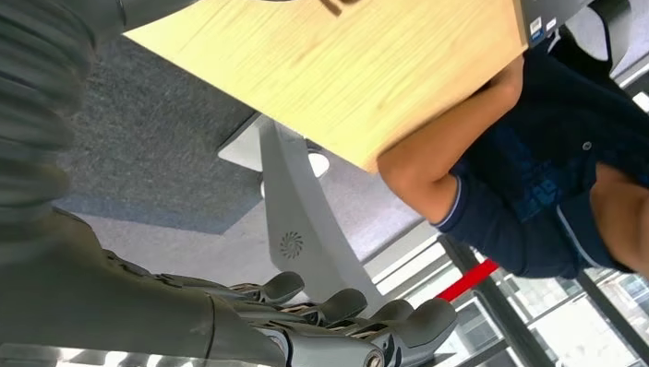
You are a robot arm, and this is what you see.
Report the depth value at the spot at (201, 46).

32.3 cm

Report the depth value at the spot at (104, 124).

119.9 cm

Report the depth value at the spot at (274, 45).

35.5 cm

